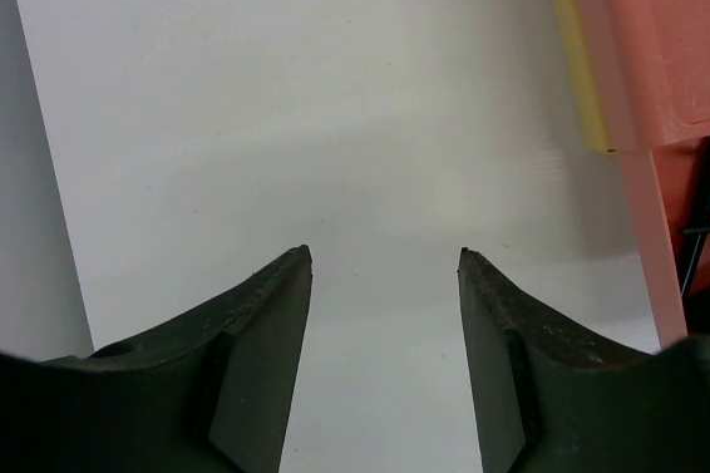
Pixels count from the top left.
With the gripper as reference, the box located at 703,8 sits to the right.
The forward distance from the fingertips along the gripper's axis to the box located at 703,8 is 8 cm.
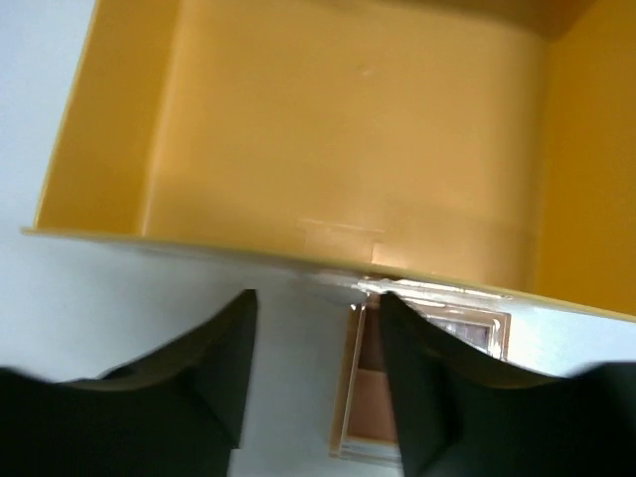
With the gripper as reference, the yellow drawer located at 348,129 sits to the right.
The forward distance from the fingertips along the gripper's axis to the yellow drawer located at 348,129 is 8 cm.
